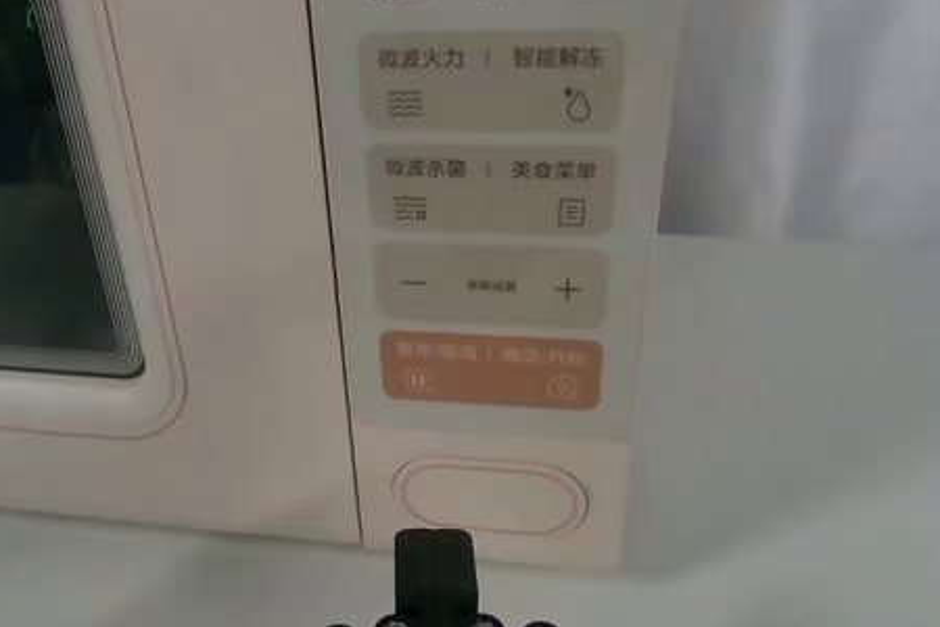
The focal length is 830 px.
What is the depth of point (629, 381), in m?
0.22
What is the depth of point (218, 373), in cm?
24.2
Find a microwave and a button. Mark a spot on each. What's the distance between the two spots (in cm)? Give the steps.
Microwave: at (195, 115), depth ~ 20.3 cm
Button: at (431, 283), depth ~ 21.2 cm
Offset in the image plane ~ 7.2 cm
Depth offset = 21.2 - 20.3 = 0.9 cm
Straight-line distance = sqrt(offset in the image plane**2 + depth offset**2) = sqrt(7.2**2 + 0.9**2) = 7.3 cm
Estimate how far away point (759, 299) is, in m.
0.41
